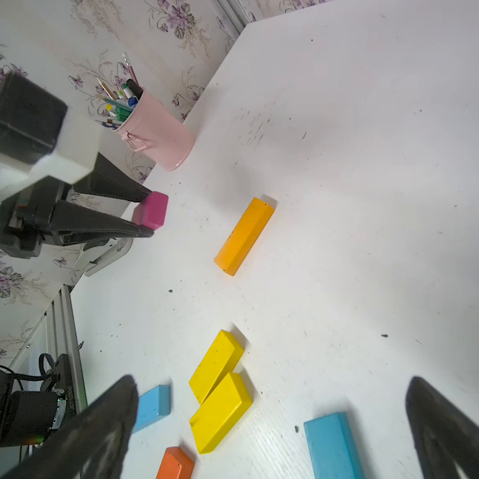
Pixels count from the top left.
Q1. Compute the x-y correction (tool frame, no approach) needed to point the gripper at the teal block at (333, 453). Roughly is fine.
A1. Right by 45 millimetres and down by 111 millimetres.

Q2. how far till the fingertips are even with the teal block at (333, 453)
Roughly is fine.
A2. 38 millimetres.

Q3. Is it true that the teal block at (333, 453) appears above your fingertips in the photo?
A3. No.

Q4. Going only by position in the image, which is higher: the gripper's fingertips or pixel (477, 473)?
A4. The gripper's fingertips.

